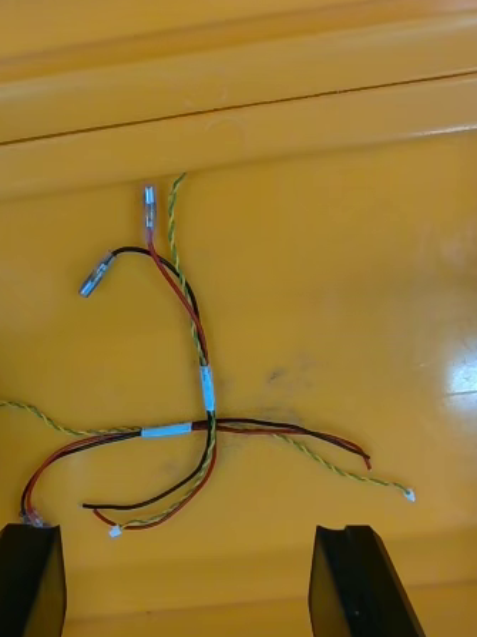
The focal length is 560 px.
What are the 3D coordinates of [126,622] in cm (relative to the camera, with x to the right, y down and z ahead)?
(-6.6, 17.5, 33.5)

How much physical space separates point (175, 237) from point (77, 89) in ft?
0.308

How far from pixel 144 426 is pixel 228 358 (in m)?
0.054

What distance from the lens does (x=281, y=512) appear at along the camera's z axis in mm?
304

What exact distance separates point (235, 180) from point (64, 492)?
18.1cm

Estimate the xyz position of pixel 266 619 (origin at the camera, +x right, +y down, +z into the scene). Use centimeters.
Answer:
(1.5, 16.9, 33.4)

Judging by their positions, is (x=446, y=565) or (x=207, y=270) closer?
(x=207, y=270)

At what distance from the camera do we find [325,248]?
23.4cm

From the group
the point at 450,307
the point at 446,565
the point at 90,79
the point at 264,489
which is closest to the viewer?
the point at 90,79

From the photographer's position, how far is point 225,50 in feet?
0.448

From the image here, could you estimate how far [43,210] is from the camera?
21.6 centimetres

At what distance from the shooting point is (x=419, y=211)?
23.0 centimetres

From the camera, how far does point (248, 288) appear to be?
240mm

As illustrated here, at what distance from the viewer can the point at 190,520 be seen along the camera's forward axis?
302 mm

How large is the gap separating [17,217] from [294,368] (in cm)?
13.7

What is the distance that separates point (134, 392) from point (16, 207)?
9.9 cm

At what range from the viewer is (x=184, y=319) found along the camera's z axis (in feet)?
0.802

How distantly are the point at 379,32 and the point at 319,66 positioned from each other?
0.65 inches

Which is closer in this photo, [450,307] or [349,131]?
[349,131]

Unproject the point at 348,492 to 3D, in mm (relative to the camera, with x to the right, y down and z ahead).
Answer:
(55, 88, 300)

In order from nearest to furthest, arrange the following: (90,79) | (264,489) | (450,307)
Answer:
(90,79) → (450,307) → (264,489)

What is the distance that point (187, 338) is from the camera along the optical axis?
24.9 cm

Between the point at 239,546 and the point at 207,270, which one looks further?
the point at 239,546
